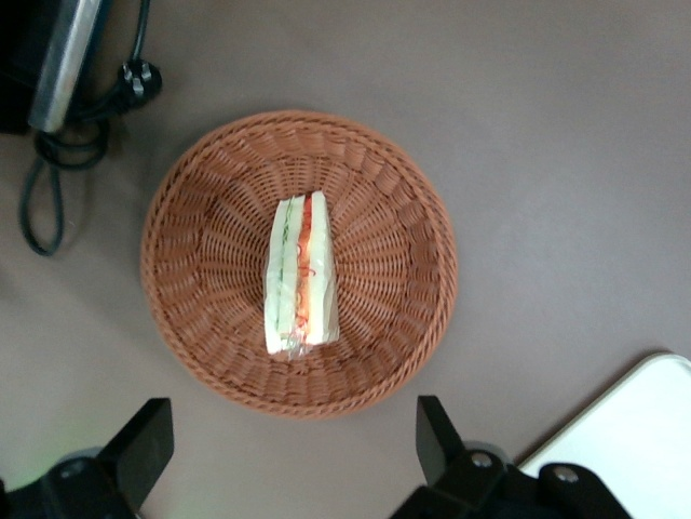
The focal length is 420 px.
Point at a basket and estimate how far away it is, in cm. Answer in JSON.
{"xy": [392, 260], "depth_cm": 42.0}
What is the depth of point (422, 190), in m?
0.36
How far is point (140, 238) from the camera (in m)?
0.44
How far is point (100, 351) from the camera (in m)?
0.47
